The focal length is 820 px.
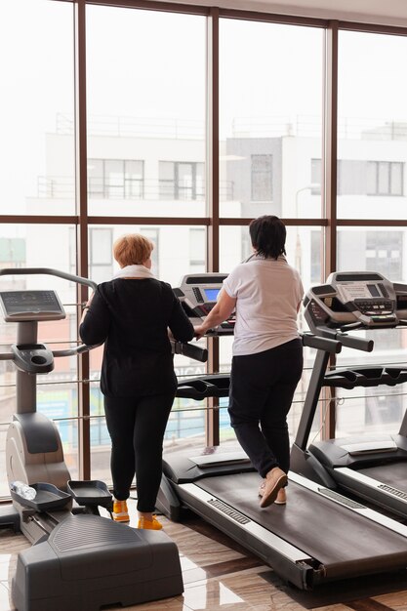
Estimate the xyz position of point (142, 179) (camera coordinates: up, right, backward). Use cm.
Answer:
(86, -42, -559)

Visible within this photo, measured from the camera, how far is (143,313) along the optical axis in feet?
13.4

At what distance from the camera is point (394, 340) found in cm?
646

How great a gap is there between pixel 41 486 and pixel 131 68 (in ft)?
9.43

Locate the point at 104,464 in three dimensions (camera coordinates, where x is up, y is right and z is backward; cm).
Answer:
(-108, -67, -562)

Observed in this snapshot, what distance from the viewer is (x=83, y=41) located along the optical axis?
5324 millimetres

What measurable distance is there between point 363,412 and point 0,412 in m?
2.74

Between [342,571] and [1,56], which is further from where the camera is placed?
[1,56]

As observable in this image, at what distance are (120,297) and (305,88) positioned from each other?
278 centimetres

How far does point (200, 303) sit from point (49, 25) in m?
2.08

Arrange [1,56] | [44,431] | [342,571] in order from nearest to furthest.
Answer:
[342,571] < [44,431] < [1,56]

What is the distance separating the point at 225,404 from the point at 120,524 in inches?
87.0

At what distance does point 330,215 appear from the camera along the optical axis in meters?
6.07

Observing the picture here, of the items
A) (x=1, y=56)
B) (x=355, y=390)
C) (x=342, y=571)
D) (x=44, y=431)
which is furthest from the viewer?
(x=355, y=390)

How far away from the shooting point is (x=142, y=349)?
13.5ft

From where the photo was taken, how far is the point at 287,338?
425cm

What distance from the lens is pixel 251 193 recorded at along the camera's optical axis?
5.91 m

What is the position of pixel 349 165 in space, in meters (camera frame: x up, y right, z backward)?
(1.05, 1.10, -6.17)

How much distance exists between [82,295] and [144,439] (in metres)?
1.58

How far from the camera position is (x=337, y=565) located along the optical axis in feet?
12.0

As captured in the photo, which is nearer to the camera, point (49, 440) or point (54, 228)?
point (49, 440)

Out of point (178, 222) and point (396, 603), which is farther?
point (178, 222)

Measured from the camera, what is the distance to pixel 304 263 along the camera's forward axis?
607 centimetres
